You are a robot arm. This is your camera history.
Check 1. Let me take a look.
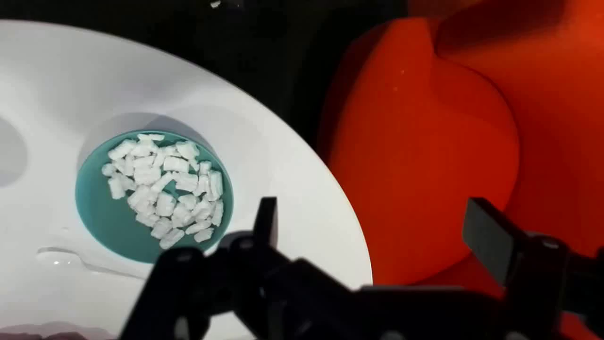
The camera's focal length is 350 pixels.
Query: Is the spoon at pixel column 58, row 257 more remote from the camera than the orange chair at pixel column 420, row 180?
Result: No
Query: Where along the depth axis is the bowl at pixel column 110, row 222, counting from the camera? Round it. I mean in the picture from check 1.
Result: Roughly 43 cm
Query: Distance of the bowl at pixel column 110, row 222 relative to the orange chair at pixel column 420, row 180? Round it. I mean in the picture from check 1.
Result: Roughly 70 cm
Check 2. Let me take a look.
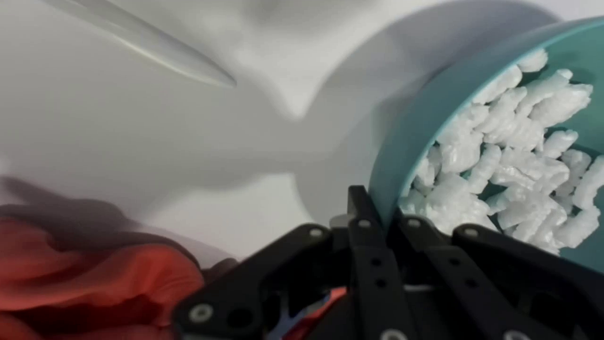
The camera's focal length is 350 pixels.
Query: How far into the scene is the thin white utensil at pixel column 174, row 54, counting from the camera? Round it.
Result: Roughly 17 cm
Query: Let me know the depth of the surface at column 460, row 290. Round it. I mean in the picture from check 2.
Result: Roughly 9 cm
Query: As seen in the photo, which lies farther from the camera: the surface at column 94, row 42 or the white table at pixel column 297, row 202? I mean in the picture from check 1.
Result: The white table at pixel column 297, row 202
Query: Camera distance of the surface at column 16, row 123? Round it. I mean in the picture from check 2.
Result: Roughly 19 cm
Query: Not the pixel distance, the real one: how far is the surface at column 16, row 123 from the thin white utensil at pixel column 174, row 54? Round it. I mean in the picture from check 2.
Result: Roughly 10 cm
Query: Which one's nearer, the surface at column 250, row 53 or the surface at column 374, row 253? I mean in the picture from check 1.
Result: The surface at column 374, row 253
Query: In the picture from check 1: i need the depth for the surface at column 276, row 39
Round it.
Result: Roughly 112 cm
